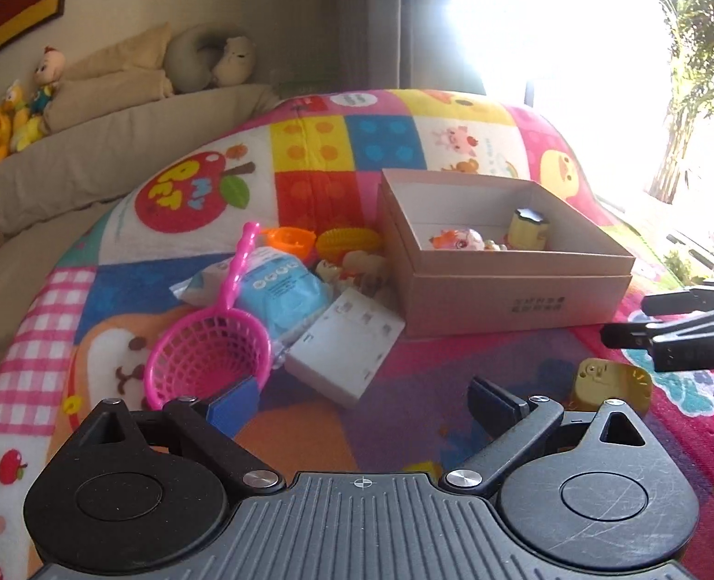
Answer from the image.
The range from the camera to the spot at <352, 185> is 39 centimeters.
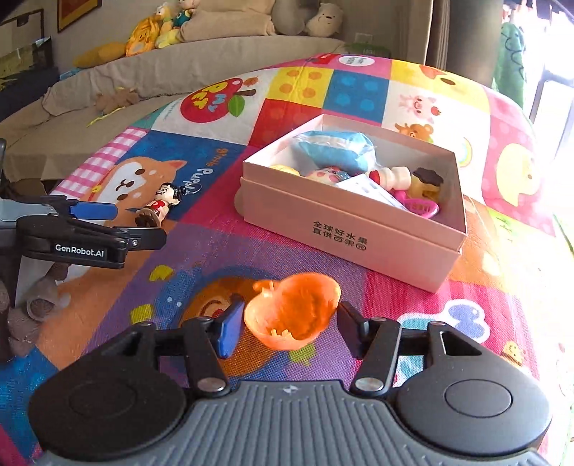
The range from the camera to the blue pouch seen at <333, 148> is 27 centimeters.
